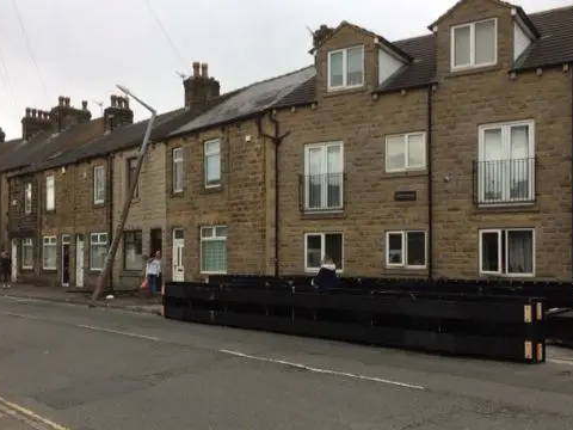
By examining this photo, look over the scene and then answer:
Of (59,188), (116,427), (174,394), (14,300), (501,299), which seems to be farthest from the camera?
(59,188)

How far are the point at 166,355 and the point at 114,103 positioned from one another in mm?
29524

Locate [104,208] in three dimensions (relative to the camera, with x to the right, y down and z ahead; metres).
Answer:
(-8.08, -0.29, 31.77)

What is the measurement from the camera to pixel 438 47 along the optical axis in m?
19.3

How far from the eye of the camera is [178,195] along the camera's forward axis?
27051 mm

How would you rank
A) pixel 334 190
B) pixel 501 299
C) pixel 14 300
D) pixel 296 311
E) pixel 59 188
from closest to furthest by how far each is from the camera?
pixel 501 299, pixel 296 311, pixel 334 190, pixel 14 300, pixel 59 188

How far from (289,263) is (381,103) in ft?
18.7

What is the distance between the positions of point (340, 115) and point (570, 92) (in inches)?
259

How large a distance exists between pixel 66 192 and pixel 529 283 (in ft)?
82.6

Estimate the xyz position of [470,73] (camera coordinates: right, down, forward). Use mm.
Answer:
(4789, -3675, 18746)

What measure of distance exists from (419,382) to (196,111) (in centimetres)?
2322

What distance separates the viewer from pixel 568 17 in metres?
19.5

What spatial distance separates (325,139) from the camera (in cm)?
2169

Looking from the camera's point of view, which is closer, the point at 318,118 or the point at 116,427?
the point at 116,427

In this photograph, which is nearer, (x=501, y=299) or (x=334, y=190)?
(x=501, y=299)

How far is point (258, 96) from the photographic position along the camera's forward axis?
26.9 m

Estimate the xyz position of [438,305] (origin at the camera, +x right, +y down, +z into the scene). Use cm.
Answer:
(252, 149, 1195)

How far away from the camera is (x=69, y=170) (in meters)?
34.8

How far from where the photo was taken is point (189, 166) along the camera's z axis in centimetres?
2656

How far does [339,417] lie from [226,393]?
5.98 ft

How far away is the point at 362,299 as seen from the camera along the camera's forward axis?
13265mm

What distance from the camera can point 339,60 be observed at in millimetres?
21495

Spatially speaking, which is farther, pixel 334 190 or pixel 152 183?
pixel 152 183
